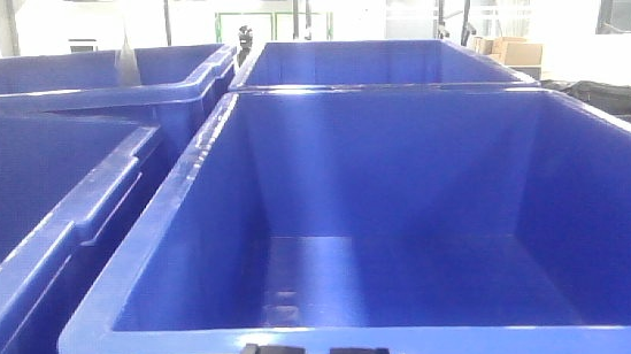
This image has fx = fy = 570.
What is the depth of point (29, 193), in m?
0.52
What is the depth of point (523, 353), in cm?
19.0
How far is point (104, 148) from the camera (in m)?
0.51
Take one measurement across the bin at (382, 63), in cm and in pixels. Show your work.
Actual size ≈ 34.4 cm
Endpoints: (242, 66), (496, 62)
Apparent size = √((496 − 242)² + (66 − 62)²) = 254 px
